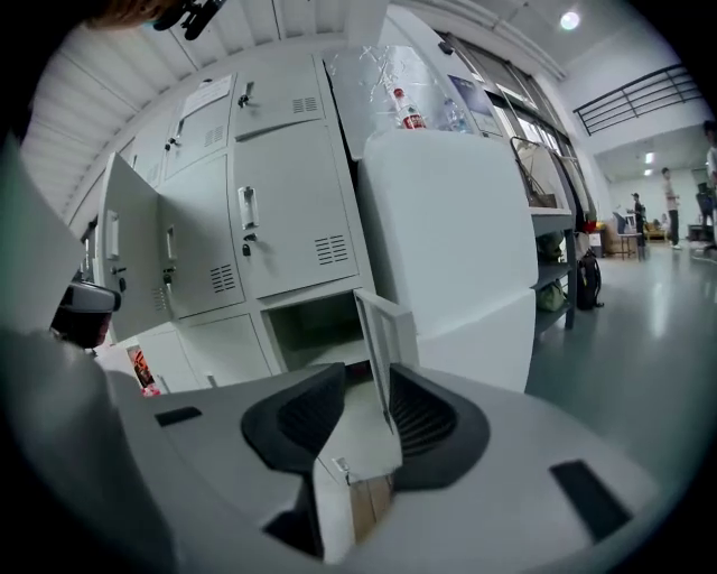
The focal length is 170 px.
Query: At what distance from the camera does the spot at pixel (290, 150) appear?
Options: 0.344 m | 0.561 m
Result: 0.344 m
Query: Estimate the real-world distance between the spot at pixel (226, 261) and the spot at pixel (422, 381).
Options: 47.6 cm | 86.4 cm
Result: 47.6 cm
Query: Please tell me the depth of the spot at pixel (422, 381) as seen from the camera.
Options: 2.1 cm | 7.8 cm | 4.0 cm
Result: 7.8 cm
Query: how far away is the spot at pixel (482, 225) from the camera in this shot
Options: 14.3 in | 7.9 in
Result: 14.3 in
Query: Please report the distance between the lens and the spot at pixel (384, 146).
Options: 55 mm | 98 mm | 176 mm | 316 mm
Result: 316 mm
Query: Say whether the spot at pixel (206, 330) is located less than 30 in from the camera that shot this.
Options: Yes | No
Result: Yes
